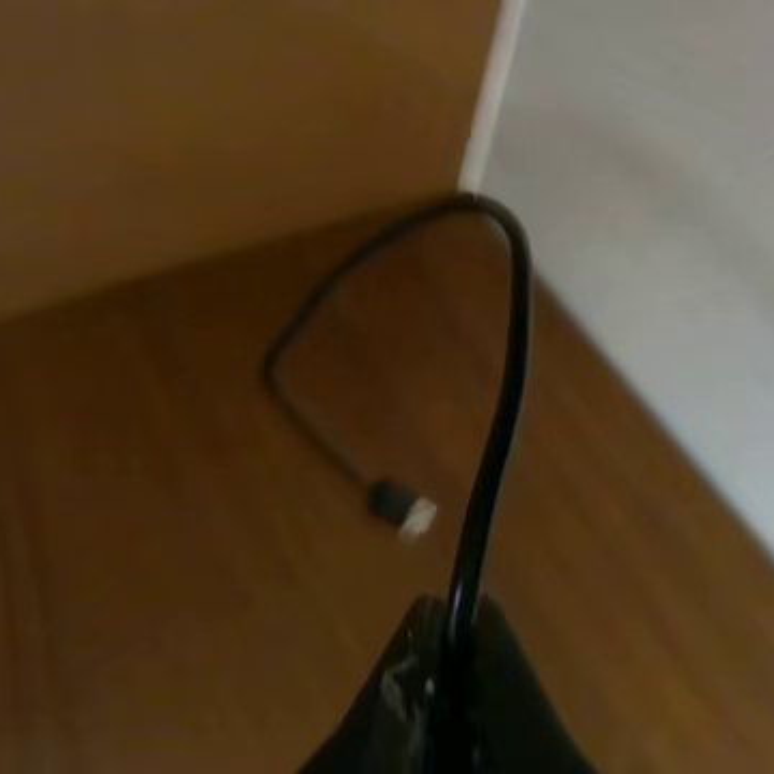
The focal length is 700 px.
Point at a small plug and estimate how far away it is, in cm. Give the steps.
Location: (396, 504)
Edge pixels: (369, 488), (428, 527)
Size in pixels = √((428 − 369)² + (527 − 488)²) = 71 px
Real size ≈ 4.2 cm
Depth = focal length × real size ÷ size in pixels = 700 × 4.2 ÷ 71 = 41.4 cm
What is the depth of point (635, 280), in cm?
47.6
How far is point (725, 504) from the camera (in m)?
0.475
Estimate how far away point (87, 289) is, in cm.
44.2
